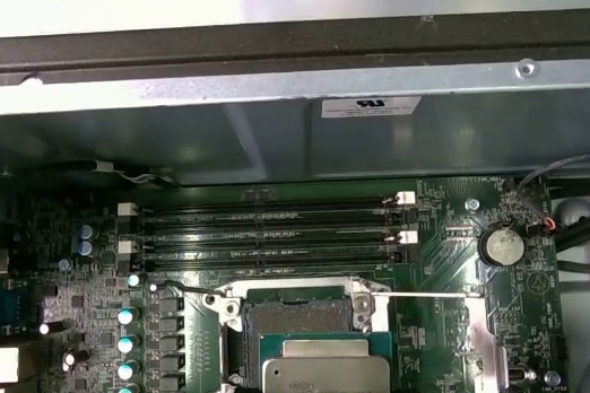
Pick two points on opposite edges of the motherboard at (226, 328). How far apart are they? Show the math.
Real size ≈ 29.8 cm
Endpoints: (0, 339), (559, 312)
Size in the image = √((559 − 0)² + (339 − 312)²) = 560 px
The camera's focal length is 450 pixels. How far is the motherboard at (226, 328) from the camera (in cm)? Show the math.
Distance = focal length × real size ÷ size in the image = 450 × 29.8 ÷ 560 = 23.9 cm
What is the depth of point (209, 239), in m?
0.250
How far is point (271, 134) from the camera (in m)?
0.165
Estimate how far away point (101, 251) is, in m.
0.251
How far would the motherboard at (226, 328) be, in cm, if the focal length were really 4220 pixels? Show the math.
Distance = focal length × real size ÷ size in the image = 4220 × 29.8 ÷ 560 = 224.6 cm
